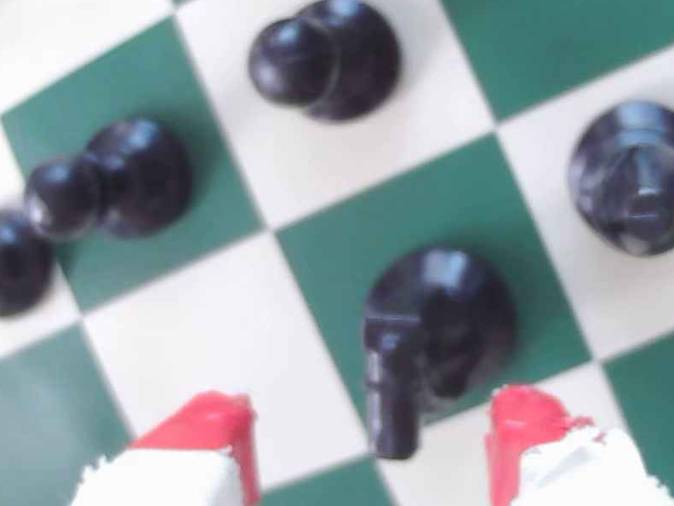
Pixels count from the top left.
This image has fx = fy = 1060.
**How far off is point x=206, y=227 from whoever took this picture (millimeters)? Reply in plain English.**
Approximately 163 millimetres.

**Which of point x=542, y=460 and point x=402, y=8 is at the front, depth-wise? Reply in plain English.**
Point x=542, y=460 is closer.

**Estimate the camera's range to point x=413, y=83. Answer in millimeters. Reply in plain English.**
Roughly 151 millimetres from the viewpoint.

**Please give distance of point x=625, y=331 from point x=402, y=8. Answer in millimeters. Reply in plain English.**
~57 millimetres

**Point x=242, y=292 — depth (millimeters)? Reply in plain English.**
Point x=242, y=292 sits about 163 millimetres away.

